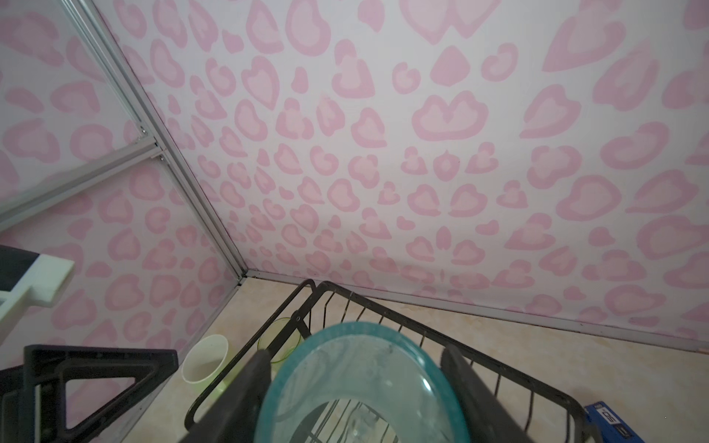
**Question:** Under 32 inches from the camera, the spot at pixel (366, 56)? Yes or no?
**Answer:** yes

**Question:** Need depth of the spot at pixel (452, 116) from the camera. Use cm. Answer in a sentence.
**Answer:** The spot at pixel (452, 116) is at a depth of 36.1 centimeters.

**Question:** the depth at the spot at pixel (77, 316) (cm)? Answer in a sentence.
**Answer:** The spot at pixel (77, 316) has a depth from the camera of 46.2 centimeters.

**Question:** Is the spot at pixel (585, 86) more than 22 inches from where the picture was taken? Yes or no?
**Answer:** no

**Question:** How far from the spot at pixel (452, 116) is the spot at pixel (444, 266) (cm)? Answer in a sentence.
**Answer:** Going straight from the spot at pixel (444, 266) to the spot at pixel (452, 116) covers 28.5 centimeters.

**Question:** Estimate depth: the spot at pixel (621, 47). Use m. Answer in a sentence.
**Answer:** The spot at pixel (621, 47) appears at a camera distance of 0.268 meters.

